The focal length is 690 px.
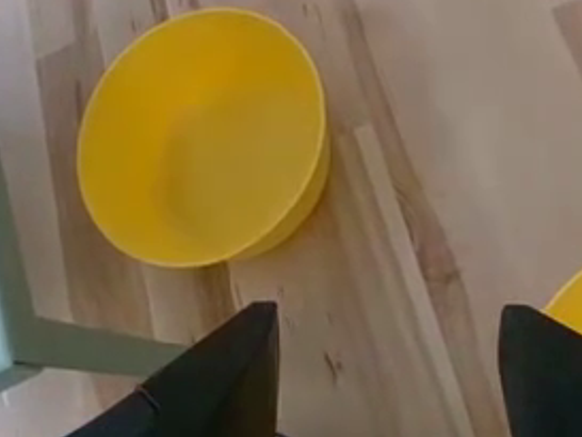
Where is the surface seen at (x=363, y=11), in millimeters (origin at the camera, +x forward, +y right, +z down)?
(346, 37, -104)

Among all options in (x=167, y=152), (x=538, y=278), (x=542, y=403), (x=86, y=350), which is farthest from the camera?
(x=167, y=152)

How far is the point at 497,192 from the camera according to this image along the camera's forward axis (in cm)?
29.9

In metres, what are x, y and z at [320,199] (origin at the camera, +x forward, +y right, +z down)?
(0.329, 0.015, -0.009)

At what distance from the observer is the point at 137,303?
348mm

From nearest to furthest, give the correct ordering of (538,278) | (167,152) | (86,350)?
(86,350) < (538,278) < (167,152)

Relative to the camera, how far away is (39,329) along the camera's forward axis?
18.9 cm

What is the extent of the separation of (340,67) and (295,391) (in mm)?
158

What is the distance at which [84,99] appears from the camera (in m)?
0.394

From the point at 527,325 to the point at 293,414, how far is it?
0.736 feet

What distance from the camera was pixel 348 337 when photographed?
1.005 feet

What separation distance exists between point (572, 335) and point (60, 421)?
1.009ft

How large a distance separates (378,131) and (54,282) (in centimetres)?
18.6

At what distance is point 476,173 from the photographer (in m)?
0.305

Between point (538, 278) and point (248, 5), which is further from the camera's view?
point (248, 5)

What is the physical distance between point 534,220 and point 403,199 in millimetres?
58

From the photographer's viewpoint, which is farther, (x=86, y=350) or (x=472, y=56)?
(x=472, y=56)

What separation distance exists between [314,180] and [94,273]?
0.137 m

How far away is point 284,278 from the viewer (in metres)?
0.324

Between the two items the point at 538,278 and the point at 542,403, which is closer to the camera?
the point at 542,403

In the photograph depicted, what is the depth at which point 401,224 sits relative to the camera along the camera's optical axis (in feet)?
1.019

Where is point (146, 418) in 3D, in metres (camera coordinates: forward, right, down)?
(0.068, -0.014, 0.020)

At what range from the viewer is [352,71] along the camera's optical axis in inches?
13.37
